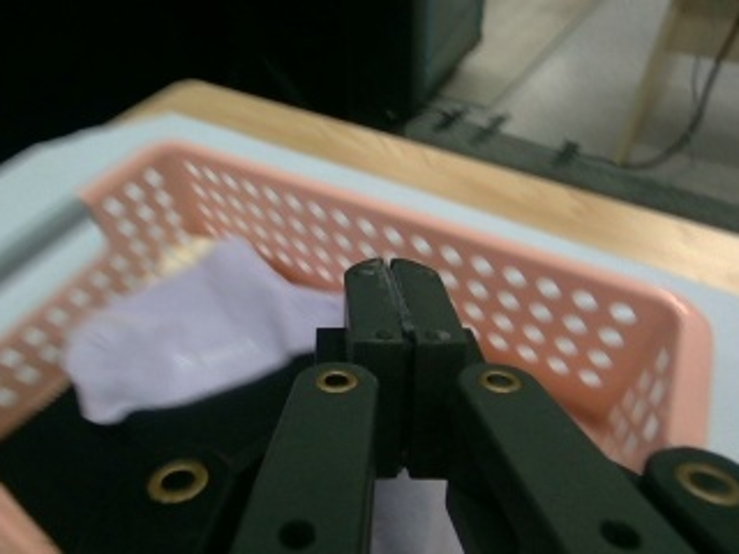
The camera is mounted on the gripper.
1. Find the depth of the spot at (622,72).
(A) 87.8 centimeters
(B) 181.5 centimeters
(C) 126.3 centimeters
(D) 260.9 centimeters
B
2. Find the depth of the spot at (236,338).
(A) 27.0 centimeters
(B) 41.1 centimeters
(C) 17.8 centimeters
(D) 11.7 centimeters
A
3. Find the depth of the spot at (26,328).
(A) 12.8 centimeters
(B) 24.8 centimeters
B
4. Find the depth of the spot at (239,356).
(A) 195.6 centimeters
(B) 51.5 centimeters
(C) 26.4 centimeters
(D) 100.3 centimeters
C
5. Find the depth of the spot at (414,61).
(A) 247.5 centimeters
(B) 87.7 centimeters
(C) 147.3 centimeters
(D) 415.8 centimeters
C
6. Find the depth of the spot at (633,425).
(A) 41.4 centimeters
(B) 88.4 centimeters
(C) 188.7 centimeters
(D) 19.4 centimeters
D
